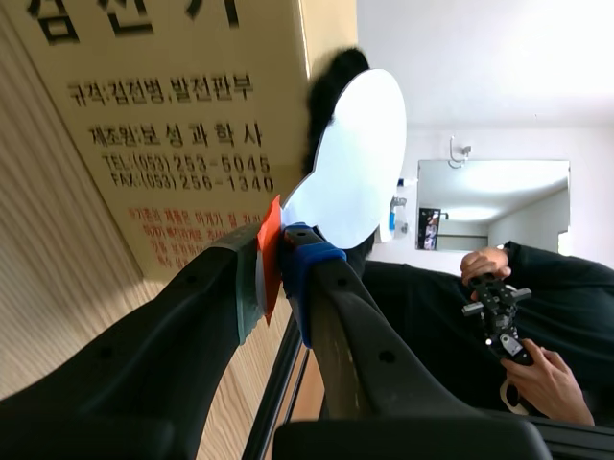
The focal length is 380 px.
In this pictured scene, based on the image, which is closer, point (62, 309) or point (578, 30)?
point (62, 309)

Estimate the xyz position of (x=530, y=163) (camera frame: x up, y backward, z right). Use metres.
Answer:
(0.362, -2.086, 1.218)

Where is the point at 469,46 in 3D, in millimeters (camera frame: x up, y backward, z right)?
(736, -1504, 634)

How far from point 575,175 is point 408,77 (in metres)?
1.082

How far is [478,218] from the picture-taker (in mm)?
2480

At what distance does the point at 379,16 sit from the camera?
1.410 m

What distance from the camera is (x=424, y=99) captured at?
1.956 meters

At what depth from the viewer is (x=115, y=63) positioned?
11.9 cm

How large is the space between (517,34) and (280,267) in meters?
1.680

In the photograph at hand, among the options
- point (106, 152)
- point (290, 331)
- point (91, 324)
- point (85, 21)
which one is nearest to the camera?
point (85, 21)

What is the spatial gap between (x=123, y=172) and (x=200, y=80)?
2.35 inches

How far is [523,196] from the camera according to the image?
2.367 m

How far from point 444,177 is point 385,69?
90.2cm

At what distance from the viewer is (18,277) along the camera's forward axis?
0.144 metres

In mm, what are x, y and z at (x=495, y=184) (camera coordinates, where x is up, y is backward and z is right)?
(275, -2363, 1155)

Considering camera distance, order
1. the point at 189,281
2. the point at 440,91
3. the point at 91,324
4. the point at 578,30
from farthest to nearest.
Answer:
the point at 440,91, the point at 578,30, the point at 91,324, the point at 189,281

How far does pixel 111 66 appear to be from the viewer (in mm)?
120

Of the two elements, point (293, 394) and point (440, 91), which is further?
point (440, 91)

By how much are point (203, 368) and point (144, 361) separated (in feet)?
0.065

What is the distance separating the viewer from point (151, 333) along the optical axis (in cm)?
6.9

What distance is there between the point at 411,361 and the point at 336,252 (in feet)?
0.143

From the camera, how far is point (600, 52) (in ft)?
4.695

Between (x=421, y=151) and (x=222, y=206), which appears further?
(x=421, y=151)
